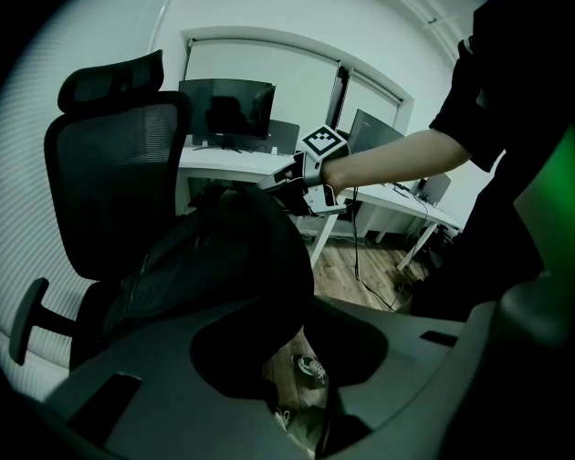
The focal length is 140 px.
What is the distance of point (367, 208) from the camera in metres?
1.715

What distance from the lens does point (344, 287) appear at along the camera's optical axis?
3.668 feet

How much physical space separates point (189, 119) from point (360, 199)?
0.789m

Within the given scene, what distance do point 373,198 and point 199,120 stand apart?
1184 mm

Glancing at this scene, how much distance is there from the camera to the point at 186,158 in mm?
530

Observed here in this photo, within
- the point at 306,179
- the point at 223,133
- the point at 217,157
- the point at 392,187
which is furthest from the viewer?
the point at 392,187

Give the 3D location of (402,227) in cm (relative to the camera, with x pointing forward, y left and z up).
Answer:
(186.2, -183.9, 3.4)

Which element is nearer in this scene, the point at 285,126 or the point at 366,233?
the point at 285,126

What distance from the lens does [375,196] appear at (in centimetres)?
67.4

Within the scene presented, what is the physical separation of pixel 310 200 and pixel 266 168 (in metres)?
0.422

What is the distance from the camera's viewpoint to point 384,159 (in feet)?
0.583

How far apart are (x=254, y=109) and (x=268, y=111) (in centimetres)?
9.4

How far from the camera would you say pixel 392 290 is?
1152mm

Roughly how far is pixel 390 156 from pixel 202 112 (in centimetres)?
106.7

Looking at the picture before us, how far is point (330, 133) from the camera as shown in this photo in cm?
20.9

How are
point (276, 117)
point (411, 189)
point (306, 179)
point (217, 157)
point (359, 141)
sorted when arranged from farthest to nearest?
point (411, 189), point (276, 117), point (359, 141), point (217, 157), point (306, 179)

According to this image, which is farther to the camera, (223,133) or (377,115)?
(377,115)

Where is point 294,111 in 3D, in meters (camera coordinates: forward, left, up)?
(1.013, -0.064, 1.057)

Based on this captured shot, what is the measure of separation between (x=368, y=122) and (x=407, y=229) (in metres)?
2.006

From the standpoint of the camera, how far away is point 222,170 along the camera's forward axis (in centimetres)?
51.3

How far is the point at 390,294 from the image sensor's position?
1.110 m

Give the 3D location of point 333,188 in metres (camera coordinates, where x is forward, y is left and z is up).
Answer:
(0.234, -0.082, 0.074)

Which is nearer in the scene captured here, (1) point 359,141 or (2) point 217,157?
(2) point 217,157
